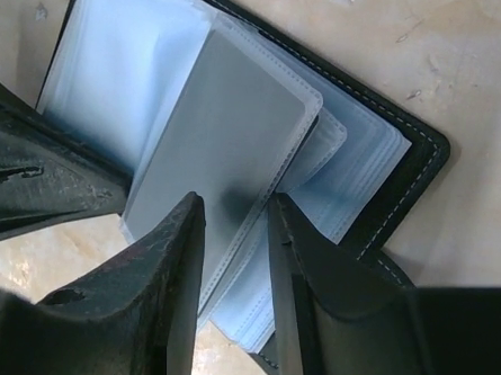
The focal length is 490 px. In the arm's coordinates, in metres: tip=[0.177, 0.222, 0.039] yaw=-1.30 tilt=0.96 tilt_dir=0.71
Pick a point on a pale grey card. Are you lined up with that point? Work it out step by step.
Pale grey card: at (223, 131)
Going straight down, the gripper lands at: (252, 197)
Offset right in the image ≈ -0.011 m
Offset up in the image ≈ 0.021 m
Image right, in the arm's axes = (cos(yaw), sin(yaw)) = (cos(-1.30), sin(-1.30)) = (0.267, -0.964)
Image up, in the arm's axes = (-sin(yaw), cos(yaw)) = (0.964, 0.267)
Move = offset right × image right + offset up × image up = -0.011 × (0.267, -0.964) + 0.021 × (0.964, 0.267) = (0.017, 0.016) m
Goal = tip + move = (0.177, 0.222) + (0.017, 0.016) = (0.194, 0.238) m
Distance to move = √(0.017² + 0.016²) = 0.023 m
Lined up (within 0.02 m)? 0.023 ≥ 0.02, so no
